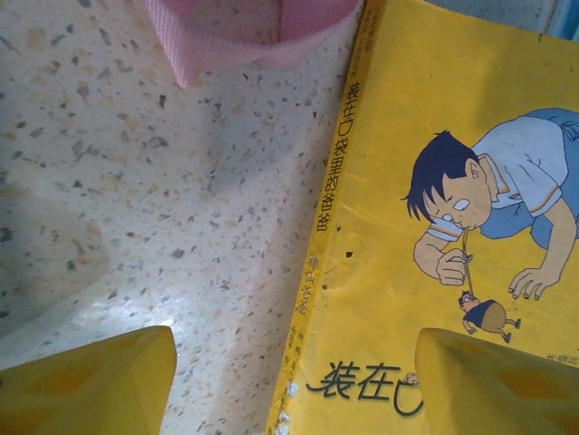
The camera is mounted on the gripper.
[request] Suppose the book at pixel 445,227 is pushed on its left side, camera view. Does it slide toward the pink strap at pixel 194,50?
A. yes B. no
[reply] B
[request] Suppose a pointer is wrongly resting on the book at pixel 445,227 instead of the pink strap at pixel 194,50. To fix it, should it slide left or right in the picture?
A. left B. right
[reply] A
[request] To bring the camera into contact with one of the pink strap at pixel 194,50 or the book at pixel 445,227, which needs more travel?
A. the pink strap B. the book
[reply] B
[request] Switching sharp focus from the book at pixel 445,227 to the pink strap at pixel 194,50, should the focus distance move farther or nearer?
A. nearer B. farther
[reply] A
